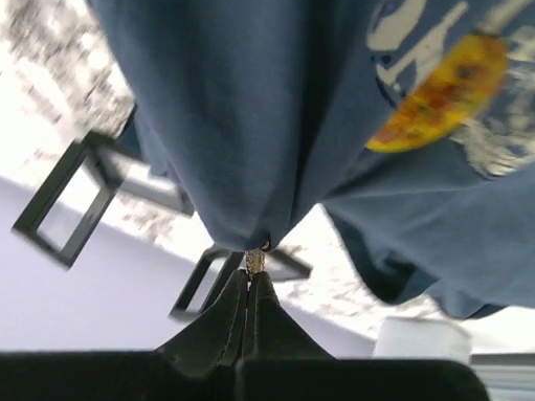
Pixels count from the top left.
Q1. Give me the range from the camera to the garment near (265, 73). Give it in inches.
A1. It's roughly 4.8 inches from the lens.

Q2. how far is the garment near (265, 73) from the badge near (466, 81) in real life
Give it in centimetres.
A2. 6.1 centimetres

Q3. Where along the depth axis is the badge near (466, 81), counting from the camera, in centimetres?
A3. 12.4 centimetres.

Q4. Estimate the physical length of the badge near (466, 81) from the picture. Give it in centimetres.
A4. 4.9 centimetres end to end.

